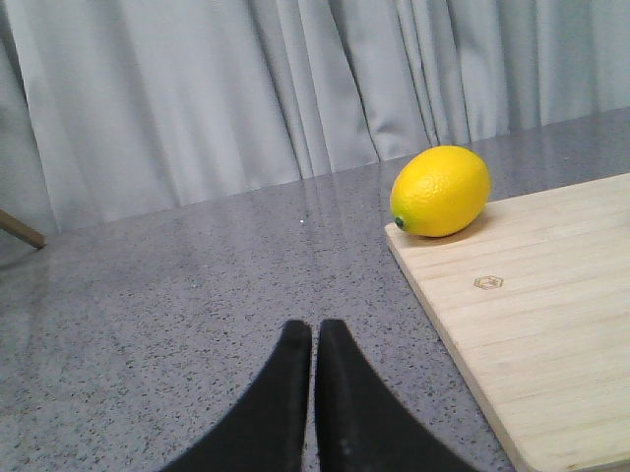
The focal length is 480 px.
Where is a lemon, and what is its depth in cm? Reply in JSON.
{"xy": [440, 191], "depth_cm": 35.3}
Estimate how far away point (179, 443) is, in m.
0.257
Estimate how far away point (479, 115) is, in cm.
74.6
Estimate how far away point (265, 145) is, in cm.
72.5
